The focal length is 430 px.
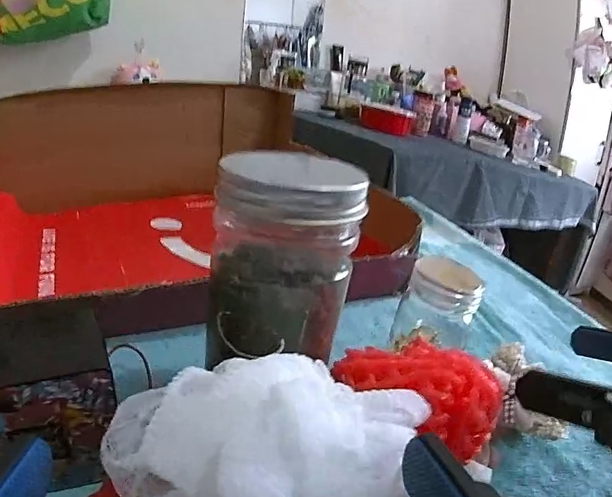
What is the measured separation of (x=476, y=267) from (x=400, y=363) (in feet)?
1.062

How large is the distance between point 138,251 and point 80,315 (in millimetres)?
200

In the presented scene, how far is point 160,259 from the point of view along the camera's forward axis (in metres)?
0.337

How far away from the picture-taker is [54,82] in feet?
3.442

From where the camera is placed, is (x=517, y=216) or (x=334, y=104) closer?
(x=517, y=216)

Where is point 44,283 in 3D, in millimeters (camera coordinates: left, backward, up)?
(197, -277, -22)

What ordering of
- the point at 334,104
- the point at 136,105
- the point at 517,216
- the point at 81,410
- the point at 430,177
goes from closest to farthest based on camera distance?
the point at 81,410 → the point at 136,105 → the point at 430,177 → the point at 517,216 → the point at 334,104

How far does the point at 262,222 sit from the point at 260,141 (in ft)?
1.274

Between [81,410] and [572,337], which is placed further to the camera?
[572,337]

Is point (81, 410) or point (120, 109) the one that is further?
point (120, 109)

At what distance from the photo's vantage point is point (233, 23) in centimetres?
124.9

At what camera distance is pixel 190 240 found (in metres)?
0.379

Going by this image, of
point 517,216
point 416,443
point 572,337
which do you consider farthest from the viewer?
point 517,216

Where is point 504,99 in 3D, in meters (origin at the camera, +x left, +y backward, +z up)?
(-1.001, -1.858, 0.756)

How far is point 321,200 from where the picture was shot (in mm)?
141

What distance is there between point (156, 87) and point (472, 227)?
913 mm

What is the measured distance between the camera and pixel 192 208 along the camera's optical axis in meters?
0.462

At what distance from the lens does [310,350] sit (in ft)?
0.555

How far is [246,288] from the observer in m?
0.153

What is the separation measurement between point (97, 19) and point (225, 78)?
48.3 cm

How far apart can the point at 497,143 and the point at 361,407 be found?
1.447m

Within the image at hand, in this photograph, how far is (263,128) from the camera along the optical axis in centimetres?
50.4

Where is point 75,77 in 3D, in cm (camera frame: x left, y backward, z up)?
(65.8, -108.0, 54.7)
